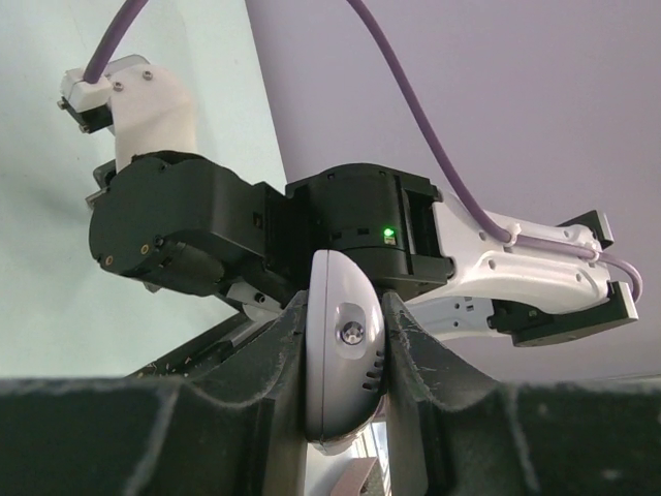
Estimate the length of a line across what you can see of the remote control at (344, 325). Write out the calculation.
True size ≈ 4.3 cm
Edges: (343, 437), (346, 257)
Apparent size = √((346 − 343)² + (437 − 257)²) = 180 px
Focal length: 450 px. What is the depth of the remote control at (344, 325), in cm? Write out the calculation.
Depth = focal length × true size ÷ apparent size = 450 × 4.3 ÷ 180 = 10.8 cm
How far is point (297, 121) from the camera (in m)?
0.863
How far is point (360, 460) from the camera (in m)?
0.854
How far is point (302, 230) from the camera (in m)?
0.257
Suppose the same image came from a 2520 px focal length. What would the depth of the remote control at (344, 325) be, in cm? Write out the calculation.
Depth = focal length × true size ÷ apparent size = 2520 × 4.3 ÷ 180 = 60.2 cm
